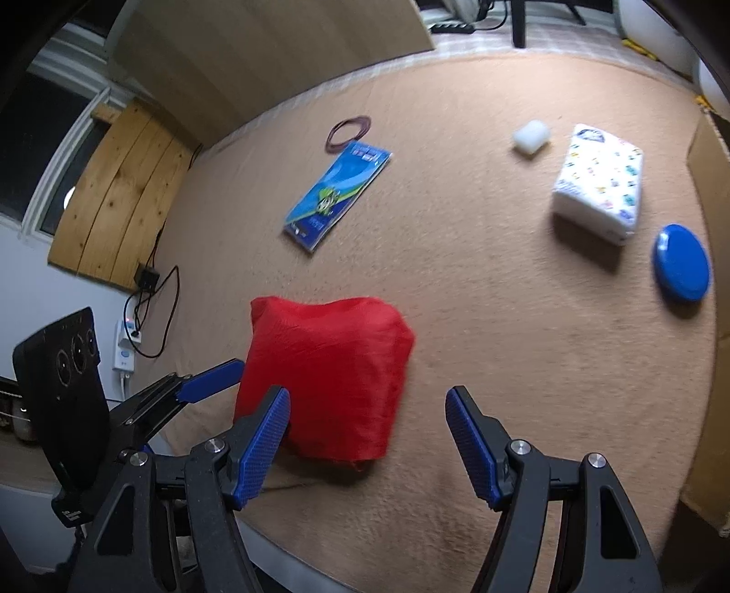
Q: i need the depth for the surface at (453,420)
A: About 105mm.
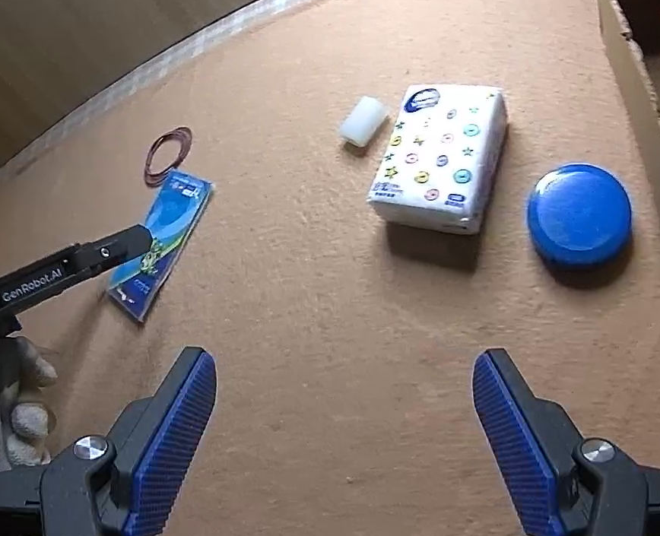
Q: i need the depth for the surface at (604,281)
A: About 184mm.
